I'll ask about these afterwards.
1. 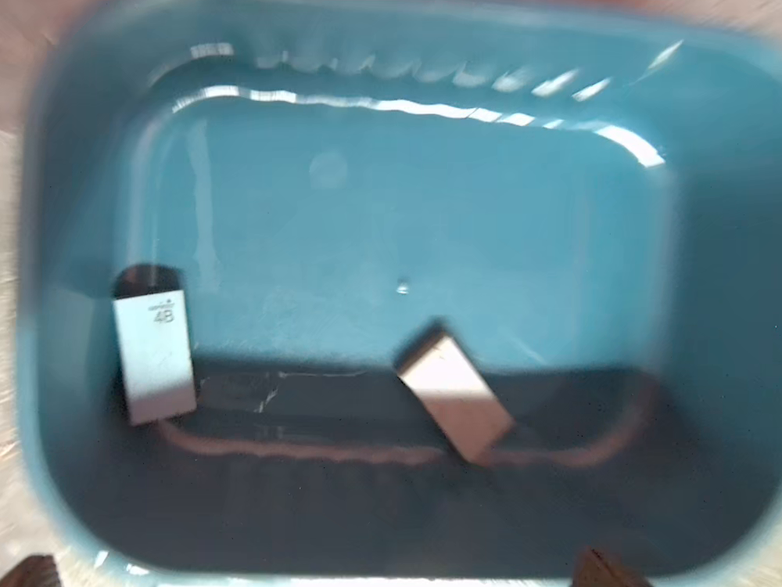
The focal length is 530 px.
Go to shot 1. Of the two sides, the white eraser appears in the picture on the left.
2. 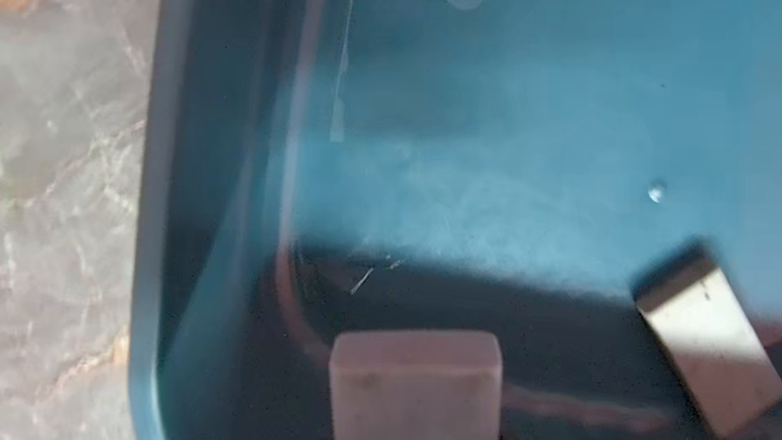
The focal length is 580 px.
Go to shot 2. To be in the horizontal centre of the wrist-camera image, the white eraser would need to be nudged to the left.
